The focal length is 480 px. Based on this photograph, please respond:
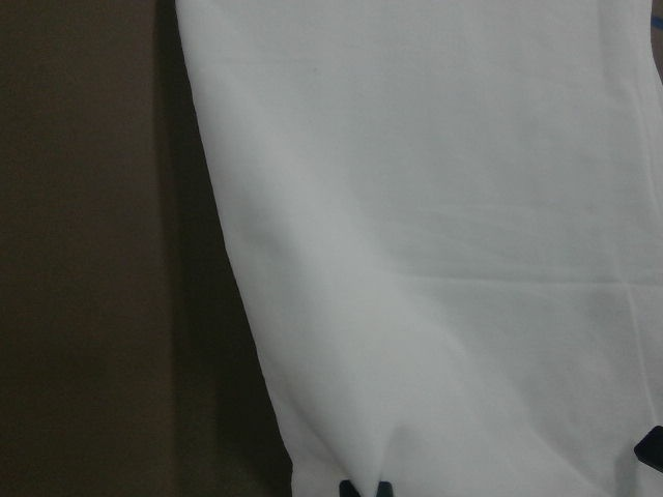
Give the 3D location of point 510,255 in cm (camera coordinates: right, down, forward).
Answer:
(9.7, 0.2, 26.1)

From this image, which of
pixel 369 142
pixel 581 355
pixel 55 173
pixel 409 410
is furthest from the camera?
pixel 581 355

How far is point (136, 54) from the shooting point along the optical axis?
8.02 inches

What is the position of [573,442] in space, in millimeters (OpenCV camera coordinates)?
(129, 103, 257)

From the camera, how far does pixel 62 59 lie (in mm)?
192

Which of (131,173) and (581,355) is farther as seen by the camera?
(581,355)

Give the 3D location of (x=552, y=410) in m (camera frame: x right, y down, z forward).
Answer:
(0.117, 0.085, 0.255)

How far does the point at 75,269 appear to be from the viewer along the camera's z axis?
18.2 centimetres

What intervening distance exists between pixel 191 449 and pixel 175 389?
0.078 feet

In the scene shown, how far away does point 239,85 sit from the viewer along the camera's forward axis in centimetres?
21.5

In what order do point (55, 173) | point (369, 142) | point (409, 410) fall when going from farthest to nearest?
point (369, 142) → point (409, 410) → point (55, 173)

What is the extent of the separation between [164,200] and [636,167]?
0.957 feet

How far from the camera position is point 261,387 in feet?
0.660

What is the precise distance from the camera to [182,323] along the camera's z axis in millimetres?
193

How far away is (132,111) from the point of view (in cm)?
19.9

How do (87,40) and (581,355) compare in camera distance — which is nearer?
(87,40)

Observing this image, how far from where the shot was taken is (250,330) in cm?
20.3

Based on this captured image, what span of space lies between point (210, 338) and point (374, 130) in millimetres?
127

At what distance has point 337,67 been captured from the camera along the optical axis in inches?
9.47

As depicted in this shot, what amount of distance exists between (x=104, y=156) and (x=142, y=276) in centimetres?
5.1

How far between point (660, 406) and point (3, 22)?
38.5 cm

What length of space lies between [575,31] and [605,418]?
241 millimetres
